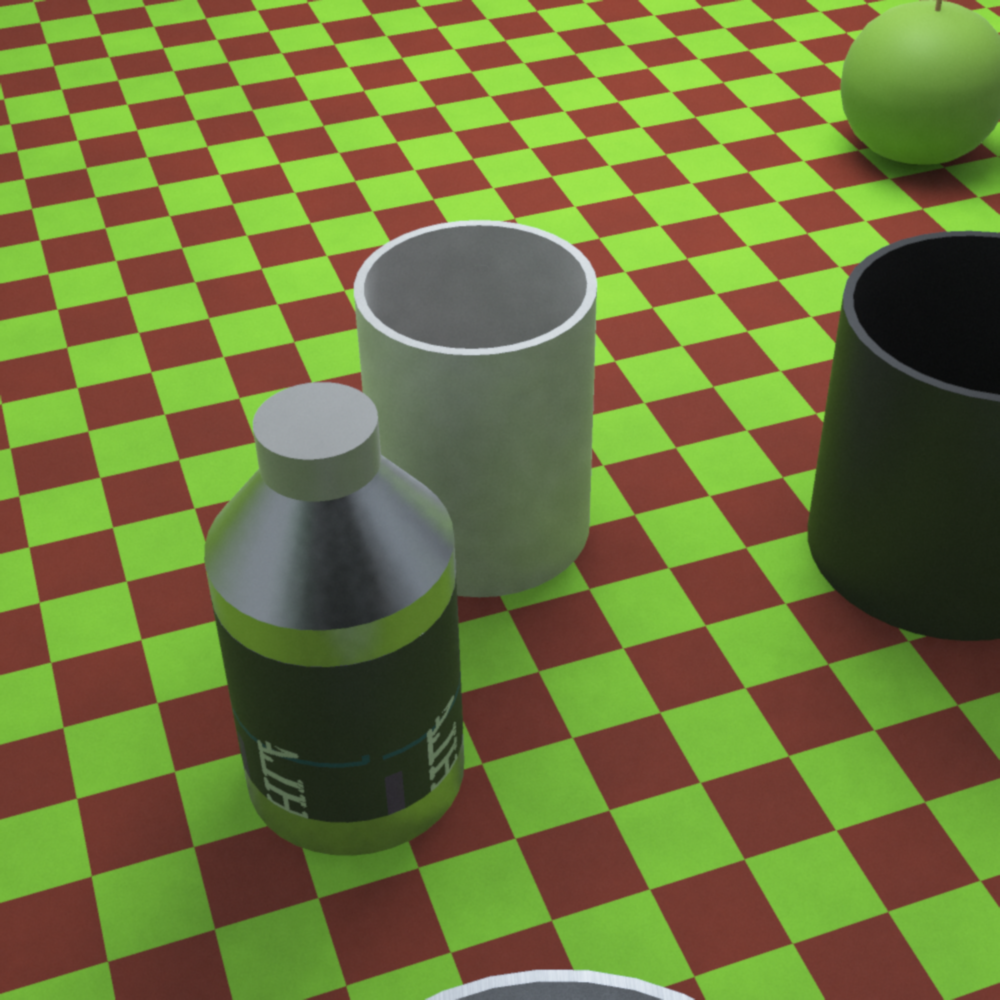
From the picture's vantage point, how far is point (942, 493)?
460 mm

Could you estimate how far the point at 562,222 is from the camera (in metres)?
0.690

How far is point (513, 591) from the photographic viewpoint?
1.687ft

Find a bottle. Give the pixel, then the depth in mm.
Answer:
(338, 629), 378 mm

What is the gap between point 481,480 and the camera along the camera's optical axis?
48.1 centimetres

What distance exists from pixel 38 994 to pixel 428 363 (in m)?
0.201

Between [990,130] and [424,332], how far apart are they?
32.0 centimetres

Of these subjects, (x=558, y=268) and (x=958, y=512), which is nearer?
(x=958, y=512)

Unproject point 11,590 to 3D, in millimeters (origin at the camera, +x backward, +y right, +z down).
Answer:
(-519, -162, 30)

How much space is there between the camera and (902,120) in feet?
2.250

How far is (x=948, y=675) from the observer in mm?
485

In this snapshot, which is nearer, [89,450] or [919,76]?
[89,450]

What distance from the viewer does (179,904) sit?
426mm

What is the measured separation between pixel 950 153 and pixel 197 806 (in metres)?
0.451

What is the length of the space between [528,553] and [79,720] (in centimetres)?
14.9

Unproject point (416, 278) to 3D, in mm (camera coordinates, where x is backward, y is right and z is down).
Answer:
(-509, -27, -72)

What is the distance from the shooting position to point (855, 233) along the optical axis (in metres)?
0.679

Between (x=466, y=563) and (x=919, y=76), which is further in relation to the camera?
(x=919, y=76)
